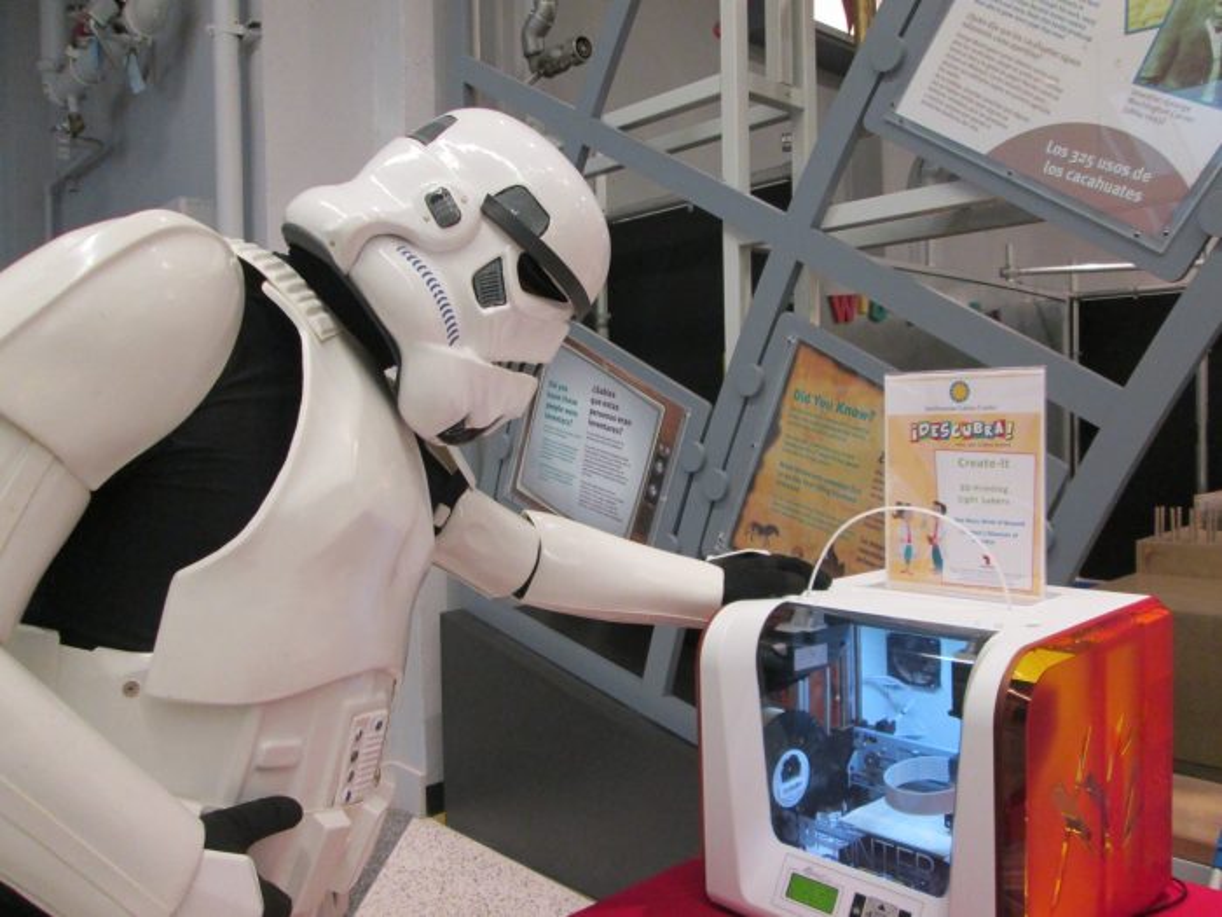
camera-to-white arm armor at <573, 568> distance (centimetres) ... 147
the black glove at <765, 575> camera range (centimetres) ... 147
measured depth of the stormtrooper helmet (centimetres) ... 121
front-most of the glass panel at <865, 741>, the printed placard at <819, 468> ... glass panel
